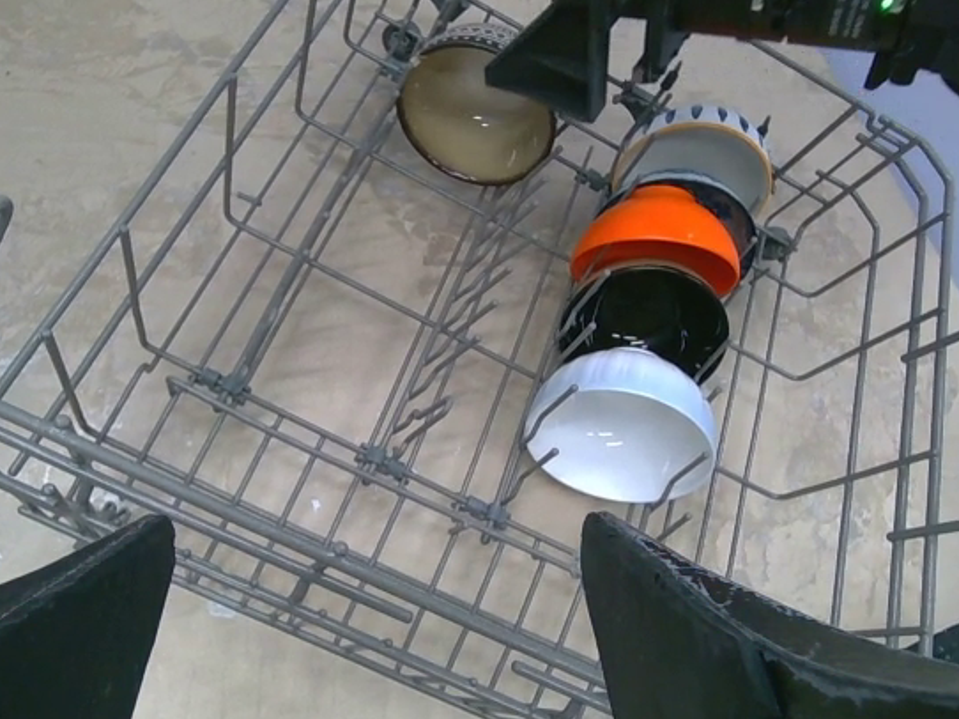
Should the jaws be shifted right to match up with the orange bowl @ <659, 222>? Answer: Yes.
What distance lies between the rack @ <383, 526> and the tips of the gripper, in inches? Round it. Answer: The fingertips are 12 in from the rack @ <383, 526>.
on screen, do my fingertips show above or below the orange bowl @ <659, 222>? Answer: In the 2D image, the fingertips are below the orange bowl @ <659, 222>.
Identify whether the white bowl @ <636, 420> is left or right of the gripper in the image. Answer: I'm going with right.
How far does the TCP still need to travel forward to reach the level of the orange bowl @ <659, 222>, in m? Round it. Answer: About 0.30 m.
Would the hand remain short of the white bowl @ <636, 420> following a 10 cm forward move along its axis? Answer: Yes.
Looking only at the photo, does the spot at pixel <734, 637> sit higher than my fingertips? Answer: No.
